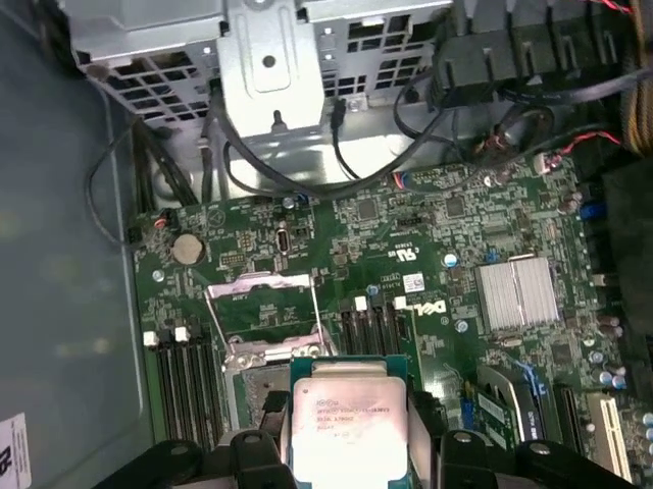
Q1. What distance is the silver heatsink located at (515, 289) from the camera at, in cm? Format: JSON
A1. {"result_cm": 25.5}

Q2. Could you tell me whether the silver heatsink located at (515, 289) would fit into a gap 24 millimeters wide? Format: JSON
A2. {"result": false}

